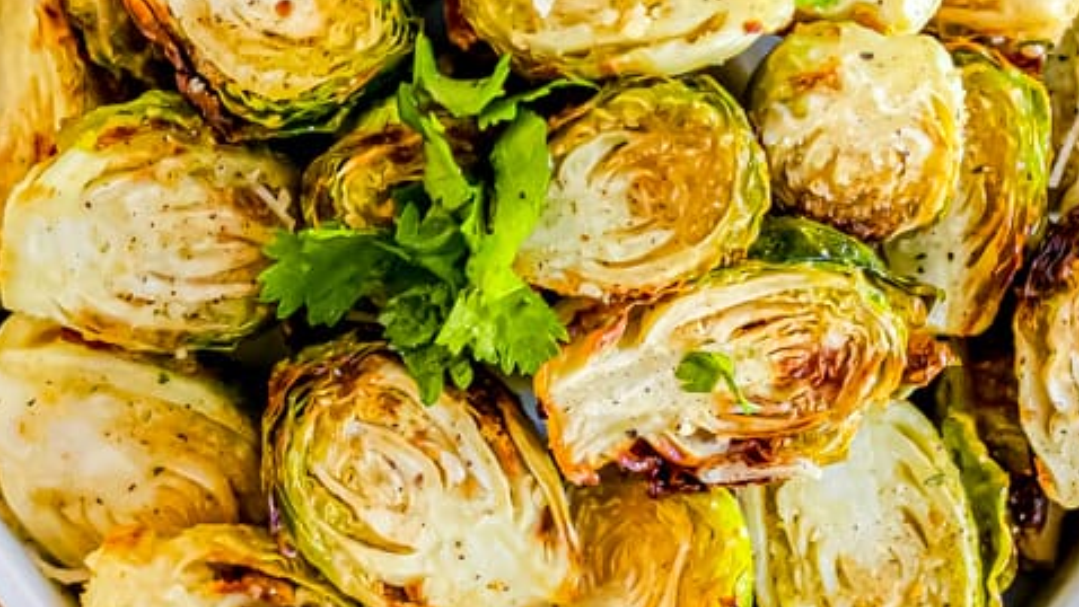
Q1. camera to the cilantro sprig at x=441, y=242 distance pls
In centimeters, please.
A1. 41.6

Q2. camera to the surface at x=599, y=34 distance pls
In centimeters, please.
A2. 42.7

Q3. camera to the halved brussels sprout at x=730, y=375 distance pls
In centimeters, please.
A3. 42.6

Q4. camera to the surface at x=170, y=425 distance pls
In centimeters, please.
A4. 44.8

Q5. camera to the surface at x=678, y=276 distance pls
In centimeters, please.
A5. 42.7

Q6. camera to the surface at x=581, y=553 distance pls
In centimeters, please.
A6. 45.0

